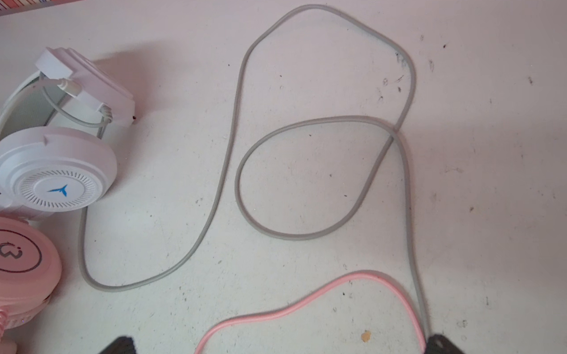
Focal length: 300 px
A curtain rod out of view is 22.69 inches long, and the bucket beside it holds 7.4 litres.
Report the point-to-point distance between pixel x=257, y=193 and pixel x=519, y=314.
About 20.8cm

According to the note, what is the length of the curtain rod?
The curtain rod is 22.69 inches long.

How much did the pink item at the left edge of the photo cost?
The photo can't tell us what it cost.

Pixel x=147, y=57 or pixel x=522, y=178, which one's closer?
Pixel x=522, y=178

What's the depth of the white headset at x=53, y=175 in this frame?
About 26.9cm

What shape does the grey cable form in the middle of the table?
A loop

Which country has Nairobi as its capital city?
Nairobi is the capital of Kenya.

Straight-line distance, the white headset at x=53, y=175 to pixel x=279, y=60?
About 24.1cm

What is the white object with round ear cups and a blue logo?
A pair of headphones

